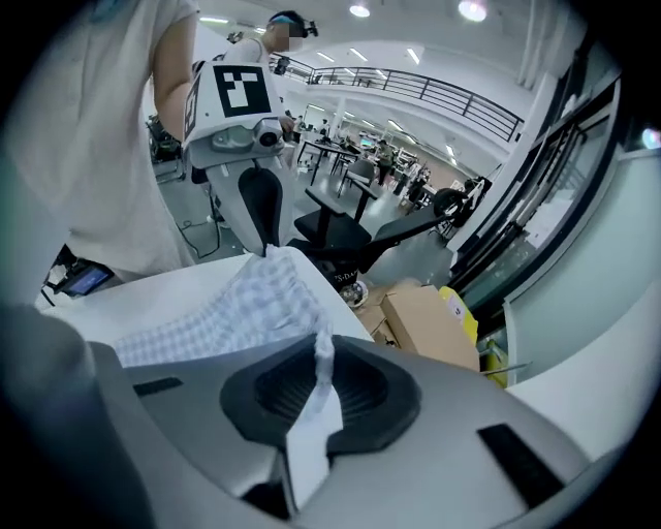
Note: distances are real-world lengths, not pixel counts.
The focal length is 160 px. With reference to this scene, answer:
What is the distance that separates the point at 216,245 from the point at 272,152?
157.9 cm

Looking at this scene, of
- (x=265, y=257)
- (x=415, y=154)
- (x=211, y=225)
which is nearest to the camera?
(x=265, y=257)

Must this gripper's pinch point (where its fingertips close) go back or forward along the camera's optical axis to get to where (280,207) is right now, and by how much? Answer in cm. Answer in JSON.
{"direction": "forward", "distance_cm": 6.3}

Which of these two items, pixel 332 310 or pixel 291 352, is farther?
pixel 332 310

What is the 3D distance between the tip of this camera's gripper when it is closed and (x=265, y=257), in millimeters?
90

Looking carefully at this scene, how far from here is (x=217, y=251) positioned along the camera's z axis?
129.8 centimetres

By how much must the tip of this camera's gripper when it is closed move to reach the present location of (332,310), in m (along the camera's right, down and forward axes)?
(0.018, 0.063, 0.245)

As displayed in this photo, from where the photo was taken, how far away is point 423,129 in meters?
3.118

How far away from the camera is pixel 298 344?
0.302 ft

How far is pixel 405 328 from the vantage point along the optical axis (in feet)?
1.068

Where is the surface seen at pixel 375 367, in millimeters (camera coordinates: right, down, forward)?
(23, 50, 63)

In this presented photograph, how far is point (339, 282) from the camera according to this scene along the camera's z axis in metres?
0.582

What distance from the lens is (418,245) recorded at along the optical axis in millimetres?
2448

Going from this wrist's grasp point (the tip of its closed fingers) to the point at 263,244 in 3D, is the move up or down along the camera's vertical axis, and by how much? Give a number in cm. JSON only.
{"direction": "up", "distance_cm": 7.0}

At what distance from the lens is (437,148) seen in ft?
10.597

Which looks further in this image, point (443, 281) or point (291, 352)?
point (443, 281)

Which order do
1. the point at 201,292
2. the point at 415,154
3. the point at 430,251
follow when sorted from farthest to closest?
1. the point at 415,154
2. the point at 430,251
3. the point at 201,292

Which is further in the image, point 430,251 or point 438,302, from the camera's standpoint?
point 430,251

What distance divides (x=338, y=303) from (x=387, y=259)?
1.710m

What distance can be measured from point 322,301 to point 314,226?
0.719 metres

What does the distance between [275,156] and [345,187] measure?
11.211 feet

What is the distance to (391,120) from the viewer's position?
11.208ft

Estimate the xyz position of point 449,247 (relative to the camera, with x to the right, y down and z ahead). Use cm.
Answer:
(262.2, -27.5, 284.4)

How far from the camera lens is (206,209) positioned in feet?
5.352

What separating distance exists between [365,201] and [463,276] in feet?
4.895

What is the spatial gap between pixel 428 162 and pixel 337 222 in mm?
4370

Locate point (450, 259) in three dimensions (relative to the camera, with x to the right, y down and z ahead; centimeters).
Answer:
(233.9, -0.8, 251.4)
